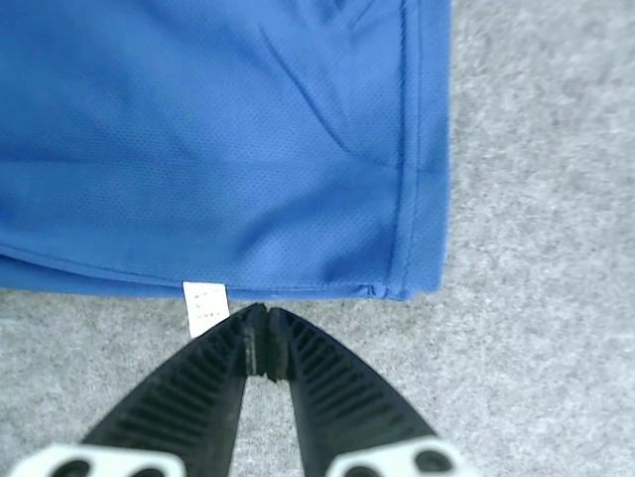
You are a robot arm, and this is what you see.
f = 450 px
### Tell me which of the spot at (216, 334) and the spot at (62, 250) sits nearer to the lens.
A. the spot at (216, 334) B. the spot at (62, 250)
A

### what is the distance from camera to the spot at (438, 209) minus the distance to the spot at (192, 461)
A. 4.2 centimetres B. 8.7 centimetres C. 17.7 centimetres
B

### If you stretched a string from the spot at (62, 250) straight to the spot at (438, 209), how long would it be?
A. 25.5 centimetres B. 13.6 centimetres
B

